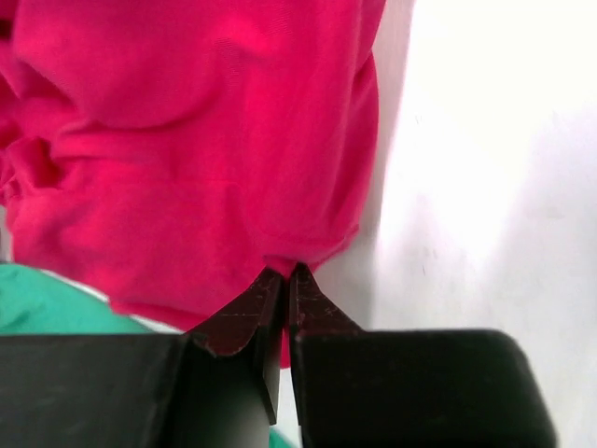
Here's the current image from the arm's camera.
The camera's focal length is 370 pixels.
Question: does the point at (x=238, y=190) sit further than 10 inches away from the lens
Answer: No.

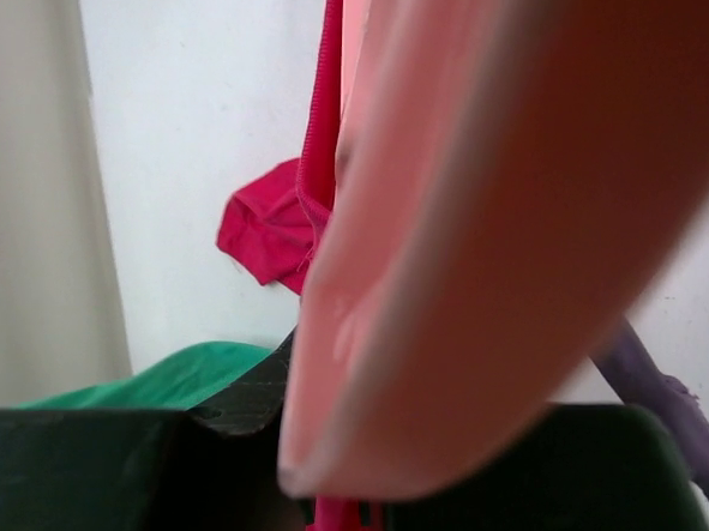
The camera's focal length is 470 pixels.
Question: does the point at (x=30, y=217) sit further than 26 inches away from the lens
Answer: No.

